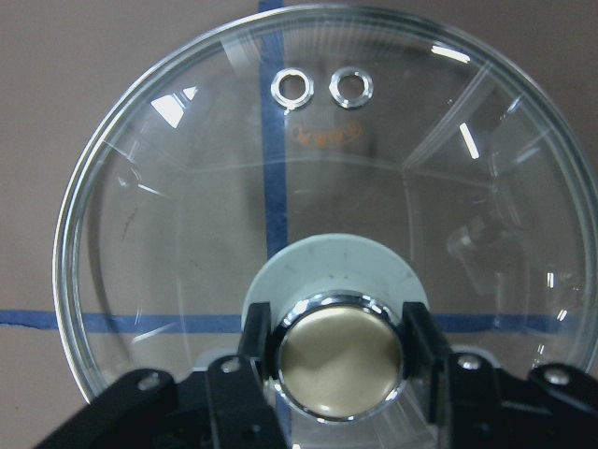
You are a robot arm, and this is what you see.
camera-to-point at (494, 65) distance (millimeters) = 177
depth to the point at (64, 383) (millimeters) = 230
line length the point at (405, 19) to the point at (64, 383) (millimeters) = 242
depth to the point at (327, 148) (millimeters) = 189
